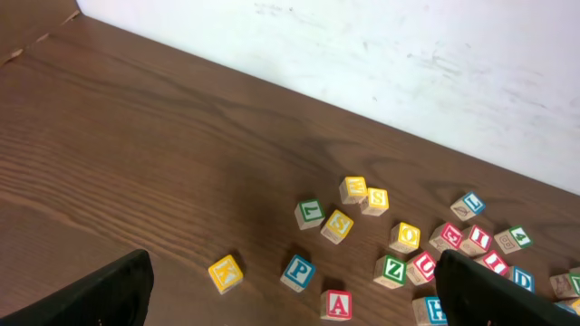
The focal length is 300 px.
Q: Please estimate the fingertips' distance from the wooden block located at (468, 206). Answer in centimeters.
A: 45
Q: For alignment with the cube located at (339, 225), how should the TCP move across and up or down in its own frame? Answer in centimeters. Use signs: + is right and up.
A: (6, -18)
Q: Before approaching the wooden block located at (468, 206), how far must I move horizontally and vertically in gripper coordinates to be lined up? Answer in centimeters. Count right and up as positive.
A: (27, -19)
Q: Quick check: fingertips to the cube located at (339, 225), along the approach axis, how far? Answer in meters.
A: 0.25
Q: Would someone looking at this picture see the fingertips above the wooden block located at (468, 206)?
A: no
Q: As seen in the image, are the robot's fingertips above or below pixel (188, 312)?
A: above
